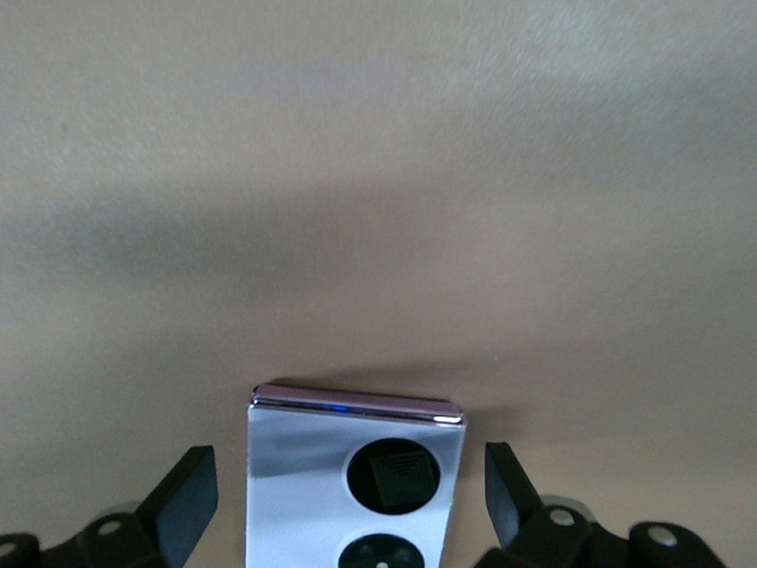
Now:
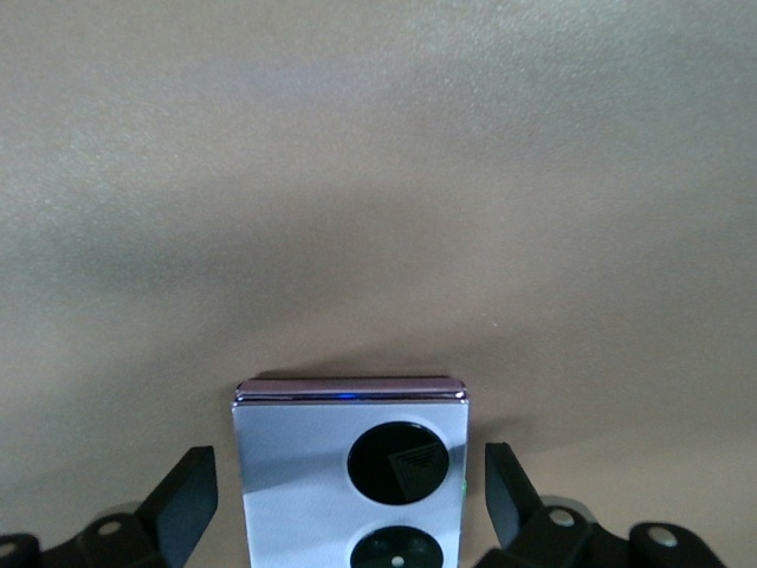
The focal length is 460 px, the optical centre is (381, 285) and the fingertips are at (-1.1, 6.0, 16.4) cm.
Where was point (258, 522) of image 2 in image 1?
[258, 520]
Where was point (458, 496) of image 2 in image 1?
[445, 512]
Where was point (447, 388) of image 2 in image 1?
[446, 413]
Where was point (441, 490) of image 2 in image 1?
[430, 505]
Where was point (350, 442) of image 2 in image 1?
[351, 453]
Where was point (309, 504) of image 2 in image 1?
[306, 506]
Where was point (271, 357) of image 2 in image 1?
[285, 365]
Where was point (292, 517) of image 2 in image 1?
[290, 517]
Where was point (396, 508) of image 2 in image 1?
[387, 517]
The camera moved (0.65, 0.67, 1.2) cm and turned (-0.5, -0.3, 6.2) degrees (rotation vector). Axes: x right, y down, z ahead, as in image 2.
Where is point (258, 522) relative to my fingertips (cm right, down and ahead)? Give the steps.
Match in image 1: (258, 520)
Lens distortion: small
Corrected for the turn = (258, 520) rotated by (0.5, 0.3, -6.2) degrees = (287, 526)
Parallax in x = 287 − 258 = 29 px
Pixels from centre = 287 − 381 = -94 px
Depth = (focal length × move right − pixels from centre × move ahead) ÷ parallax = (460 × 0.65 − (-94) × 1.2) ÷ 29 = (299 − (-112.8)) ÷ 29 = 411.8 ÷ 29 = 14.2 cm
Right of the camera = (x − centre x) × depth ÷ focal length = (258 − 381) × 14.2 ÷ 460 = -3.8 cm
Down from the camera = (y − centre y) × depth ÷ focal length = (522 − 285) × 14.2 ÷ 460 = 7.3 cm
From the fingertips = (right, down, depth) − fingertips = (-3.8, 7.3, 14.2) − (-1.1, 6.0, 16.4) = (-2.7, 1.3, -2.2) cm
Would closing now pinch that exact spot? maybe
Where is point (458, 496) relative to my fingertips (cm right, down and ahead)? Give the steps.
Match in image 1: (445, 512)
Lens distortion: small
Corrected for the turn = (445, 512) rotated by (0.5, 0.3, -6.2) degrees = (471, 499)
Parallax in x = 471 − 458 = 13 px
Pixels from centre = 471 − 381 = 90 px
Depth = (focal length × move right − pixels from centre × move ahead) ÷ parallax = (460 × 0.65 − 90 × 1.2) ÷ 13 = (299 − 108) ÷ 13 = 191 ÷ 13 = 14.7 cm
Right of the camera = (x − centre x) × depth ÷ focal length = (458 − 381) × 14.7 ÷ 460 = 2.5 cm
Down from the camera = (y − centre y) × depth ÷ focal length = (496 − 285) × 14.7 ÷ 460 = 6.7 cm
From the fingertips = (right, down, depth) − fingertips = (2.5, 6.7, 14.7) − (-1.1, 6.0, 16.4) = (3.6, 0.7, -1.7) cm
Would closing now pinch that exact spot? maybe
